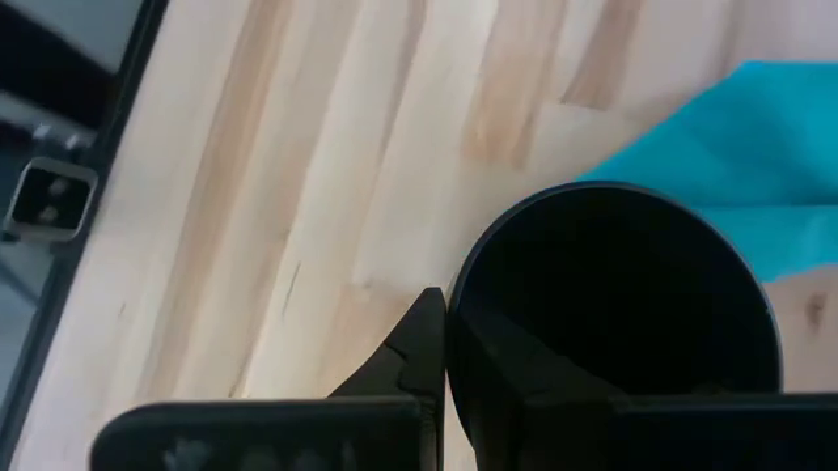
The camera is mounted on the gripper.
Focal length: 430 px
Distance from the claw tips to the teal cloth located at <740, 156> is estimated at 9 inches.
